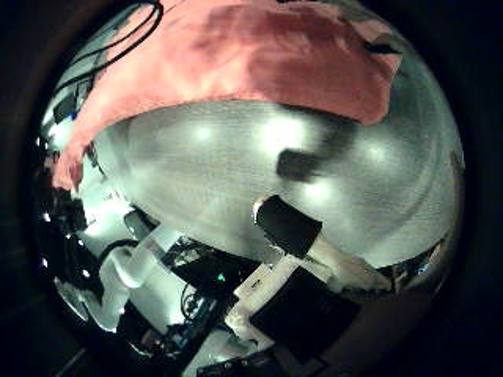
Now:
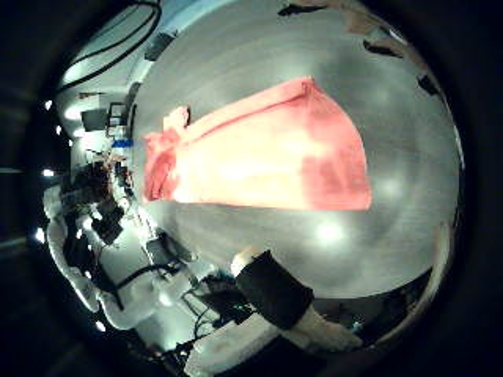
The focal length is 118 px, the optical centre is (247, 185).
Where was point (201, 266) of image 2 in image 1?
[165, 233]
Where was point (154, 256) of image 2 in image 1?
[135, 231]
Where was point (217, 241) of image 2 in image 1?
[158, 184]
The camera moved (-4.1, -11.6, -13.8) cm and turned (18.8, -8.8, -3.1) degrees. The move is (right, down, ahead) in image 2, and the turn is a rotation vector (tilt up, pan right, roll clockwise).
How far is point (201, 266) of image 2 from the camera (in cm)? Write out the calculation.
Same point in image 1: (165, 233)
Lens distortion: too large to triangulate
Depth by eye ≈ 48.7 cm
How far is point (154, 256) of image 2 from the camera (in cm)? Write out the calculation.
Same point in image 1: (135, 231)
Lens distortion: too large to triangulate
Depth by eye ≈ 122.8 cm
